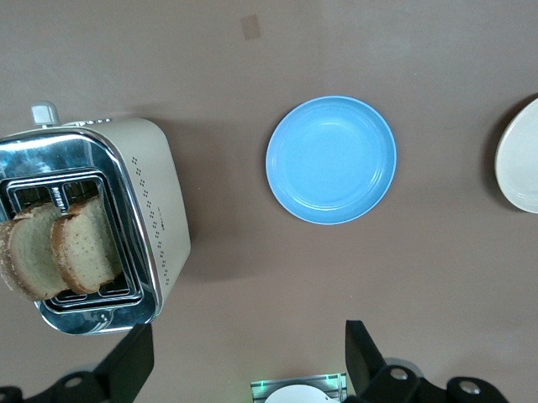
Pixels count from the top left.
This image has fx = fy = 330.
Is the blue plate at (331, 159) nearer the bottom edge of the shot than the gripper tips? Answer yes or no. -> no
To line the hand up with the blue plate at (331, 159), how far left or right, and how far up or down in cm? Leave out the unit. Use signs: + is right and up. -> (10.3, 10.3)
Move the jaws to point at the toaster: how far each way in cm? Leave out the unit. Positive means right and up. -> (-14.7, 9.2)
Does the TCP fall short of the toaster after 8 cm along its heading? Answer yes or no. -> yes
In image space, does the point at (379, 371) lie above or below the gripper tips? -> below
